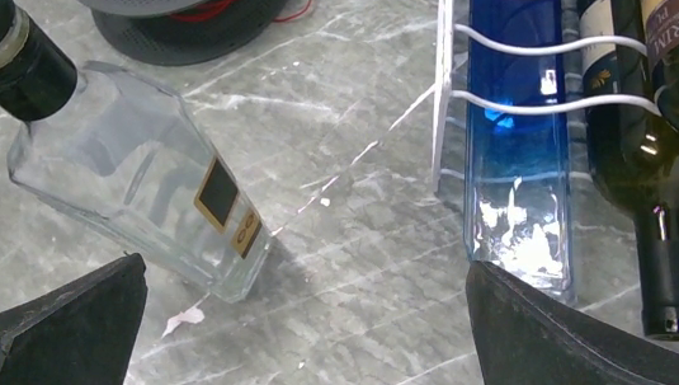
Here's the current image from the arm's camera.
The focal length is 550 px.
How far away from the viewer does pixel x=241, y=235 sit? approx. 32.2 cm
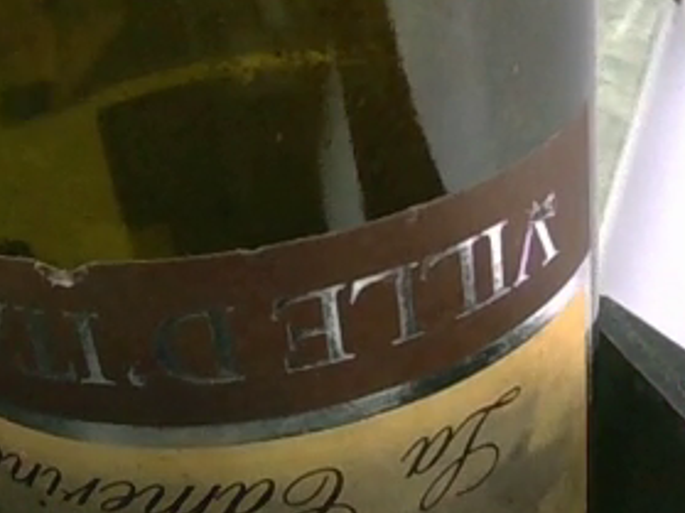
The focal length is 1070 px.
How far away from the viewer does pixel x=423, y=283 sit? approx. 8.2 cm
